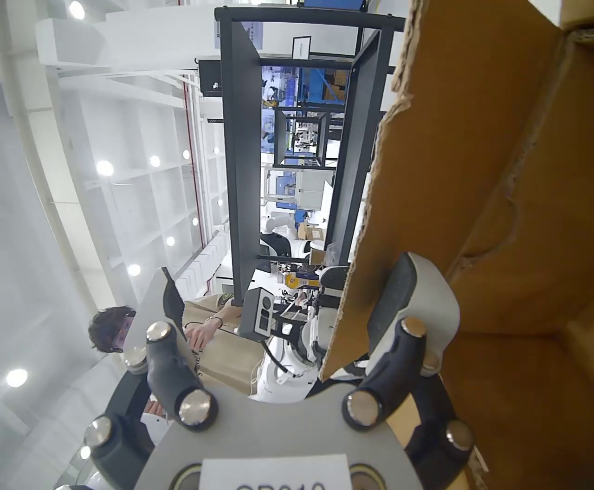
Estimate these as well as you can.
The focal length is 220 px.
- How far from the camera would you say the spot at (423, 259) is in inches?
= 3.6
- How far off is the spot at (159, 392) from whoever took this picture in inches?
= 2.4
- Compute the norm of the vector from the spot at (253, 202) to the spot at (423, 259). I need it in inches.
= 27.0
